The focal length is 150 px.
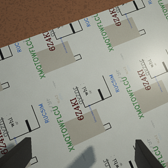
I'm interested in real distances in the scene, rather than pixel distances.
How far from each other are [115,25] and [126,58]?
4.1cm

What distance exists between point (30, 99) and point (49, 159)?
0.212 feet

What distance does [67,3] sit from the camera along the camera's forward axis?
6.78 inches

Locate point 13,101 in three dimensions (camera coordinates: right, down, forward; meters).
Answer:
(-0.073, 0.018, 0.158)

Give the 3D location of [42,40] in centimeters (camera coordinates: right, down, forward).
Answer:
(-4.6, -4.8, 16.6)

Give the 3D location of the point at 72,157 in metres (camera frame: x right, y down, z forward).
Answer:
(-0.011, 0.076, 0.152)

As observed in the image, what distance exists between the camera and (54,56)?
0.539 ft

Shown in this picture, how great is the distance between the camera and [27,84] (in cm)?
16.0

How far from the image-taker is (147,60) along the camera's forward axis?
165 millimetres

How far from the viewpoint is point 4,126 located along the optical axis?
155 mm

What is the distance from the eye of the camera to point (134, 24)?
0.559 feet

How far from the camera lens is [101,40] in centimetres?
16.7

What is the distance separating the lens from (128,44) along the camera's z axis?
0.549ft

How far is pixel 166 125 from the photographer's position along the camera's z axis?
0.515 feet
